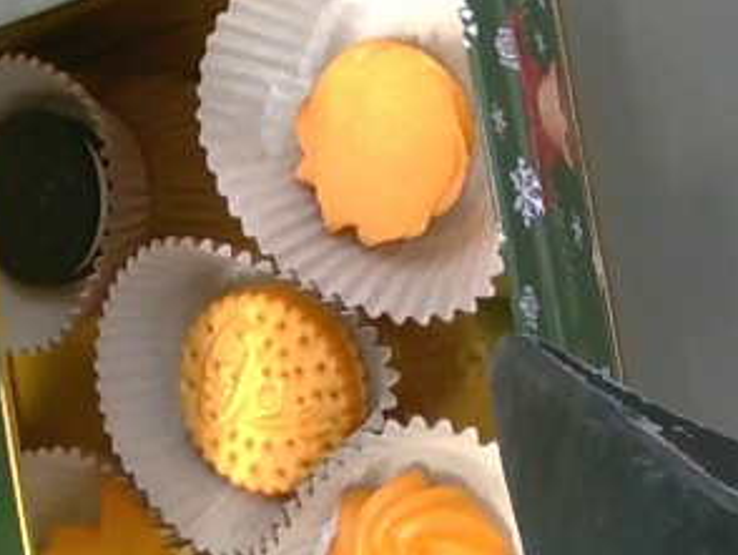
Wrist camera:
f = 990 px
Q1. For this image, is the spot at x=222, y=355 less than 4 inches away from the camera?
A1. no

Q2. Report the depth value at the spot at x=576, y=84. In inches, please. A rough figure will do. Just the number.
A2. 8

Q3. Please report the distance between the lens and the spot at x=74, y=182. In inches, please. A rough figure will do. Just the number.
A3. 9

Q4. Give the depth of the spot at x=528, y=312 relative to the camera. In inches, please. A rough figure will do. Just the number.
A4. 6

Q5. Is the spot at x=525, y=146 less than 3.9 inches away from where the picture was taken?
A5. no

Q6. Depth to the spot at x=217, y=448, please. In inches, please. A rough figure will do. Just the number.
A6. 8

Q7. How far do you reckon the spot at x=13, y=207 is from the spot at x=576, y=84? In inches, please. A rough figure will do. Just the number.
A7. 5

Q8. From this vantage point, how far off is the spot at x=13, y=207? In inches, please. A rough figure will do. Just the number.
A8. 9

